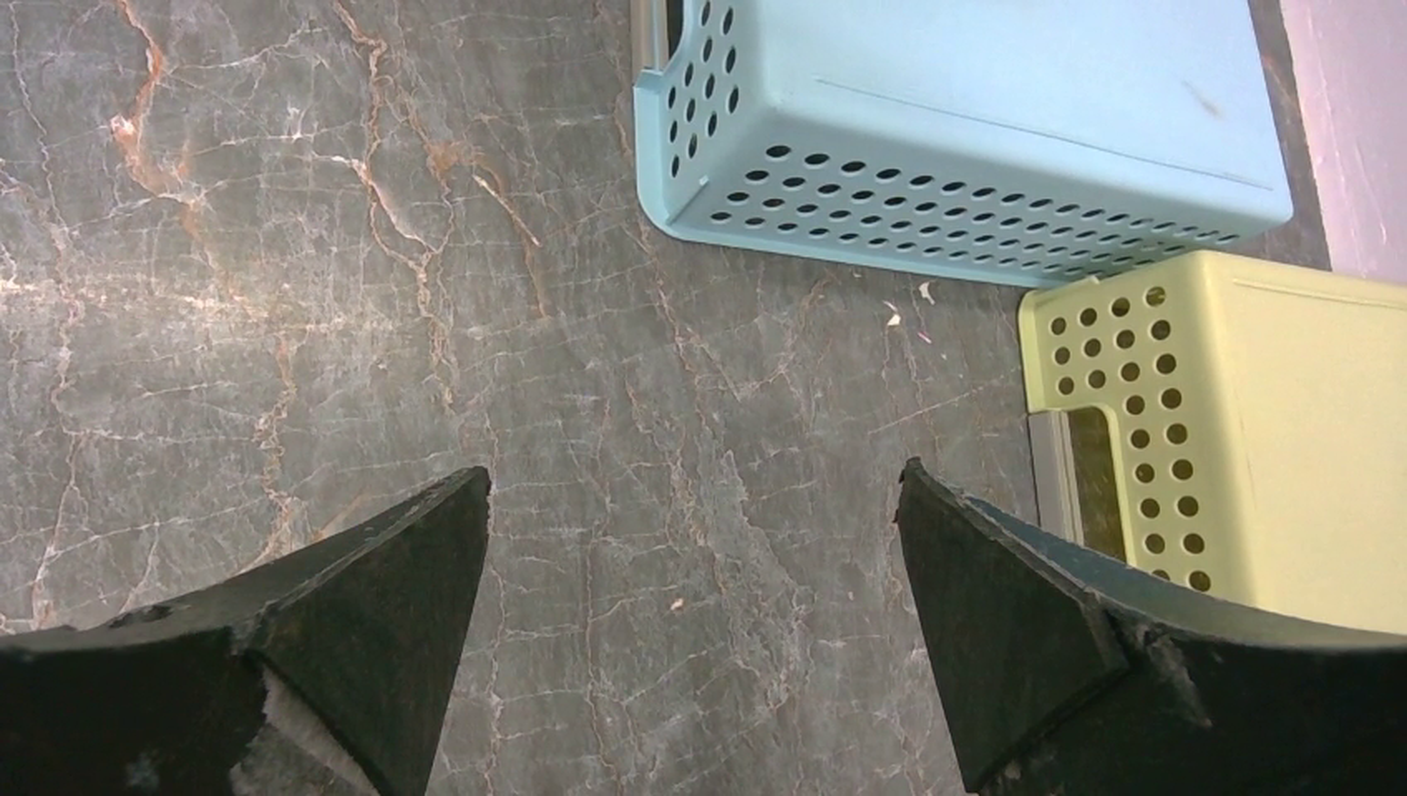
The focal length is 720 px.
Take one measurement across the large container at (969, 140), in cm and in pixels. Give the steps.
Physical span ≈ 28.1 cm
Opposite edges: (636, 143), (1276, 143)
Span in pixels = 1276 - 636 = 640 px
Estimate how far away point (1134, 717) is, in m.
0.07
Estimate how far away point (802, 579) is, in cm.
28.0
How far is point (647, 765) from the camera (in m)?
0.24
